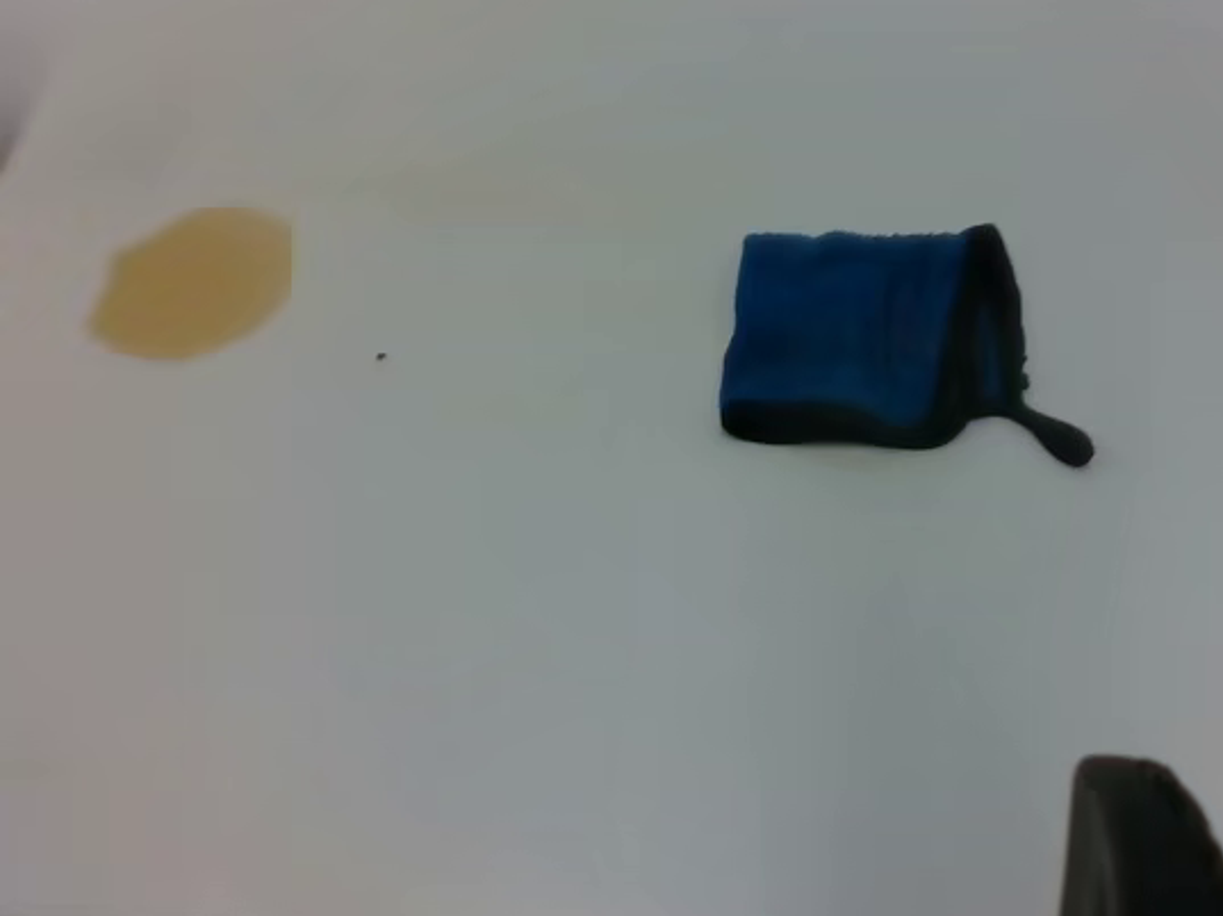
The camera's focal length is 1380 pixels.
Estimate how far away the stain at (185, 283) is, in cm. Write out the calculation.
Real size ≈ 6.7 cm
Edges: (110, 283), (290, 283)
Apparent size = 290 − 110 = 180 px
Depth = focal length × real size / apparent size = 1380 × 6.7 / 180 = 51.4 cm
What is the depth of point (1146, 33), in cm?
53.0
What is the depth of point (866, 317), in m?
0.450
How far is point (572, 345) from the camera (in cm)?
47.7
